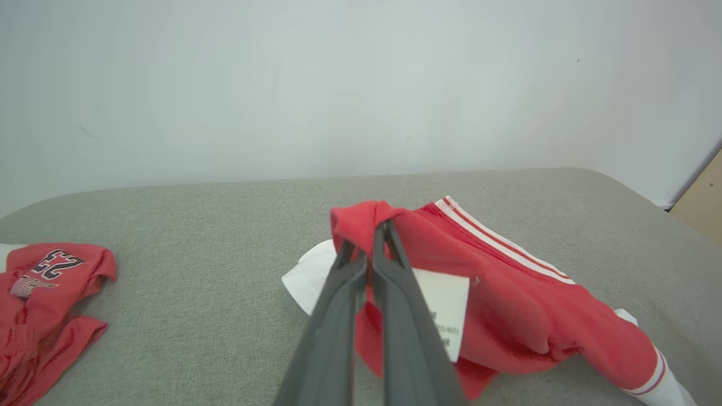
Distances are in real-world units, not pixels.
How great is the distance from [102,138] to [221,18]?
277mm

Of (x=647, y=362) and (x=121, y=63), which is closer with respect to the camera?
(x=647, y=362)

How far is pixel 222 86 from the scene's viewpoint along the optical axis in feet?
1.501

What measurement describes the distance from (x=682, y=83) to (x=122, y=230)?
1217mm

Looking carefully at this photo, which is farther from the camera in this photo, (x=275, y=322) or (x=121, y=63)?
(x=121, y=63)

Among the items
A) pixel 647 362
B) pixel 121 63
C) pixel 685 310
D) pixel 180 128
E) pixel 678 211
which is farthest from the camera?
pixel 678 211

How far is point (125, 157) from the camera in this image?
1.602 feet

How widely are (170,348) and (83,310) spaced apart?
0.090 m

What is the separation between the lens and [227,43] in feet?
1.393

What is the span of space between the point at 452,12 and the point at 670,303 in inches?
19.95

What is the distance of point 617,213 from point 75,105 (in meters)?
0.862

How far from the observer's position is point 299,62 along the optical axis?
1.528 ft

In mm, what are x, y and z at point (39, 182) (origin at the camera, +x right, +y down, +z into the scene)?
(-552, -33, 478)

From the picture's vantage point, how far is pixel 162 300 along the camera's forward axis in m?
0.252

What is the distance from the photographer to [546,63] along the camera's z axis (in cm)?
58.3

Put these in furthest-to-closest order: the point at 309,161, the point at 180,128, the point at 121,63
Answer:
1. the point at 309,161
2. the point at 180,128
3. the point at 121,63

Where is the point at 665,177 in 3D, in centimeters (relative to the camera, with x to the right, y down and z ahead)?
(102.1, -8.6, 92.4)

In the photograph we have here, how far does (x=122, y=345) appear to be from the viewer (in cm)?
21.9

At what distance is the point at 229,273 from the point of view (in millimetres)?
282

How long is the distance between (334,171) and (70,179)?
0.463m

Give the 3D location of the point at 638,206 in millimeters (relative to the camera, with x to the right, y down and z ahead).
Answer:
(476, 6, 479)

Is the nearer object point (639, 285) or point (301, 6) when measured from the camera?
point (639, 285)

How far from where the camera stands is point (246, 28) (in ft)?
1.372
